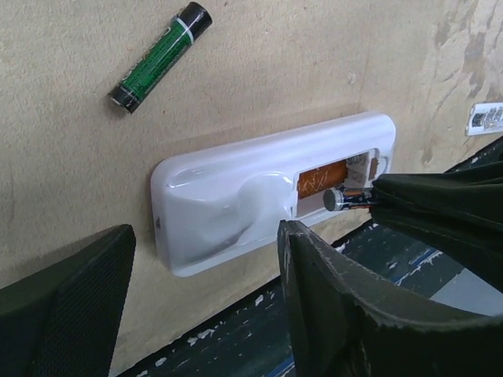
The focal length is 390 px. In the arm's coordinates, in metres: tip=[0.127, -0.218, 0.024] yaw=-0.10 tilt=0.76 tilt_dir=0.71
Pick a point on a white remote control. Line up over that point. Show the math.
White remote control: at (240, 200)
Where the gripper would land: (210, 226)
Offset right in the image ≈ 0.012 m
Offset up in the image ≈ 0.008 m
Image right, in the arm's axes = (cos(yaw), sin(yaw)) = (cos(-0.10), sin(-0.10)) = (0.995, -0.100)
Image up, in the arm's axes = (-sin(yaw), cos(yaw)) = (0.100, 0.995)
Move = offset right * image right + offset up * image up = 0.012 * (0.995, -0.100) + 0.008 * (0.100, 0.995) = (0.013, 0.007) m
Target = tip + move = (0.127, -0.218) + (0.013, 0.007) = (0.140, -0.211) m
Distance to move = sqrt(0.013^2 + 0.007^2) = 0.015 m
Lined up to begin with (within 0.02 m)? 0.015 < 0.02, so yes
